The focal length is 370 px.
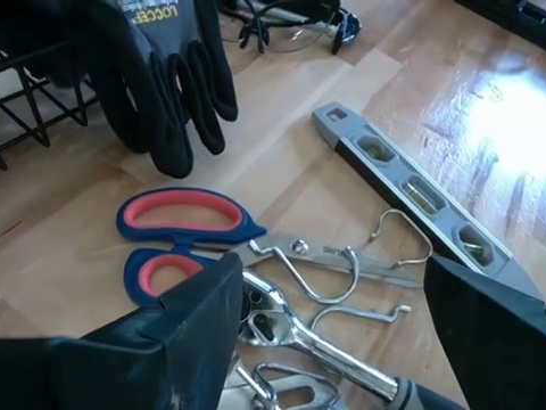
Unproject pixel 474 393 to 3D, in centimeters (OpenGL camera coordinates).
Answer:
(4.5, -4.2, -7.8)

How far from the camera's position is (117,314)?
0.204 metres

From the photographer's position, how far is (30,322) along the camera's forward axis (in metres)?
0.194

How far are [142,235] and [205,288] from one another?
0.508ft

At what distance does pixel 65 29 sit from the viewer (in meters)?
0.196

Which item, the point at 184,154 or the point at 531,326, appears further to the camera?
the point at 184,154

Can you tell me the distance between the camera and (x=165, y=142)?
0.207 meters

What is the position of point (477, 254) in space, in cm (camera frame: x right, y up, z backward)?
(14.9, -3.6, -26.0)

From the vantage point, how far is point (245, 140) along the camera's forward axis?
0.971 feet

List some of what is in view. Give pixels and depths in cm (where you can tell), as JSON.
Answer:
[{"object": "wire basket", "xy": [2, 103]}, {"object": "scissors", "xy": [180, 228], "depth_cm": 23.2}]

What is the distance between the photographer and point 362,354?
21.7cm

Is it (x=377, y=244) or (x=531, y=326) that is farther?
(x=377, y=244)

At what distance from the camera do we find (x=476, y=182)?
12.60 inches

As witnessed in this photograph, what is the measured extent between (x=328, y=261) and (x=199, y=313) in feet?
0.581

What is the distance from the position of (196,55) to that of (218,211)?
10.1 centimetres

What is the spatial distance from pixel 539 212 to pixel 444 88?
0.164 metres

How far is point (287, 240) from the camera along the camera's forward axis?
246 millimetres

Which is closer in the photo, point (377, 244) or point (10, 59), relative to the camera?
point (10, 59)
